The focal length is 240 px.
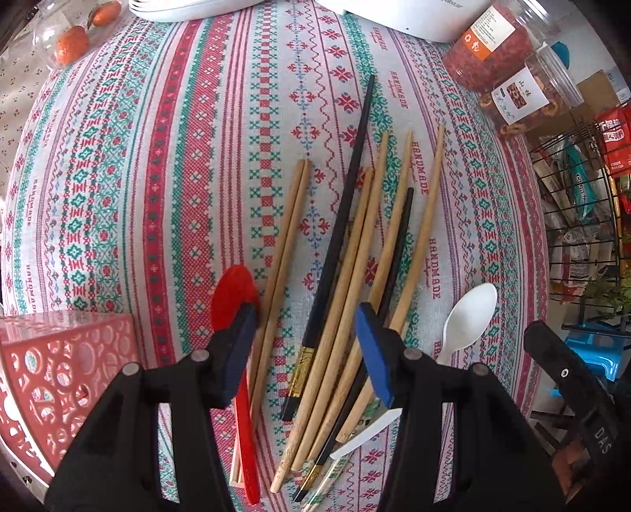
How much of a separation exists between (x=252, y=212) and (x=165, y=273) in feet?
0.20

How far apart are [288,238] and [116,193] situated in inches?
4.45

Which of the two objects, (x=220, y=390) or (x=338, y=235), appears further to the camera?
(x=338, y=235)

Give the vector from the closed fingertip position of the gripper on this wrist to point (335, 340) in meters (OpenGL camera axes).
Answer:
(0.017, -0.015, 0.006)

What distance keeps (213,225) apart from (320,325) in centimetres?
7.9

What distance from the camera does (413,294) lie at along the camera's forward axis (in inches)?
5.12

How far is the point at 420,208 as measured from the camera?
0.15m

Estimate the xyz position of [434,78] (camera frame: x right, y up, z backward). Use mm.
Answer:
(120, 157, -161)

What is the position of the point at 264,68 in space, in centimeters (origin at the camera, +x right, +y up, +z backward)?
(-2.8, 12.7, -13.6)

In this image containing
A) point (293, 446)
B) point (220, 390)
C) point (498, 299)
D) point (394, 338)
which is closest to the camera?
point (220, 390)

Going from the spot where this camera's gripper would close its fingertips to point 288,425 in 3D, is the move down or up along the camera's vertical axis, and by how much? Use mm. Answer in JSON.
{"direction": "down", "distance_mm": 75}

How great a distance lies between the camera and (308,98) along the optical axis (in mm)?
139

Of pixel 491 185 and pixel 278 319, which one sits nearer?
pixel 278 319

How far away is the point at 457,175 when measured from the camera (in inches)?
6.06

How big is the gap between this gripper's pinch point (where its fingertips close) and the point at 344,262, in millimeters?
35

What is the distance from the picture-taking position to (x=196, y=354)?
0.247 ft

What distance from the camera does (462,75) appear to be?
6.25 inches

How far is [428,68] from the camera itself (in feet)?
0.53

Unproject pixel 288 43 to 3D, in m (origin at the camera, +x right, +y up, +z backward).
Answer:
(-0.013, 0.162, -0.141)

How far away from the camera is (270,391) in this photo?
0.12m

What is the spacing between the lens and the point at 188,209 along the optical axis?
0.12 m

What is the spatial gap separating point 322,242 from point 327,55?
0.15m

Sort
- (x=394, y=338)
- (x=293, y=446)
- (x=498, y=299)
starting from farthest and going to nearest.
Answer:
(x=498, y=299) > (x=293, y=446) > (x=394, y=338)

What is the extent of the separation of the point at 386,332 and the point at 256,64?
0.604 feet

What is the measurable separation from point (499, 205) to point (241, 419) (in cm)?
25.3

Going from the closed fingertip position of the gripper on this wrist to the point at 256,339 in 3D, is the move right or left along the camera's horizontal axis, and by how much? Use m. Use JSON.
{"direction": "left", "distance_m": 0.025}
